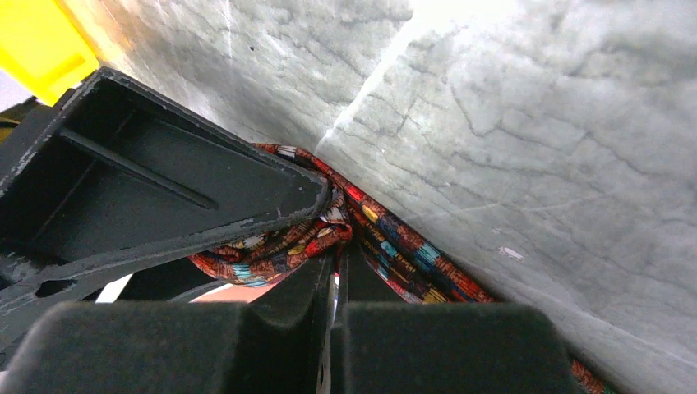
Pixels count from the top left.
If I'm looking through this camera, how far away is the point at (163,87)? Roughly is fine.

Roughly 0.22 metres

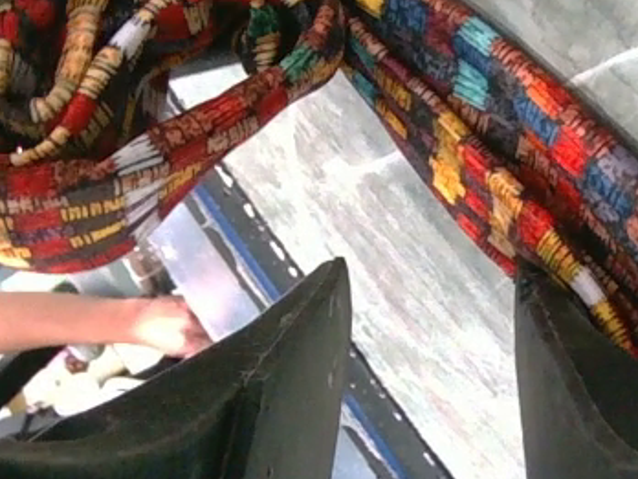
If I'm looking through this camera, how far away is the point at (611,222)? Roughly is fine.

Roughly 0.11 metres

